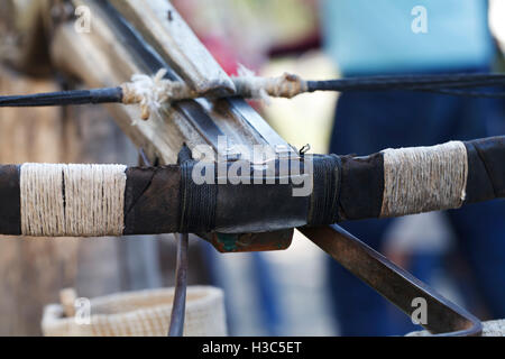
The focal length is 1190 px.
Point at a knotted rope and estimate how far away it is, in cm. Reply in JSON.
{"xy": [182, 91], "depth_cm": 92.2}
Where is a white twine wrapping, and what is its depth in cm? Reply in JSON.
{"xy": [72, 200], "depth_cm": 78.7}
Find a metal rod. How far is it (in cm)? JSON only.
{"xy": [394, 281], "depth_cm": 86.0}
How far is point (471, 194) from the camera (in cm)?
84.3
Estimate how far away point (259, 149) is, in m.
0.85
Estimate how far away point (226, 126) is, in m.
0.90
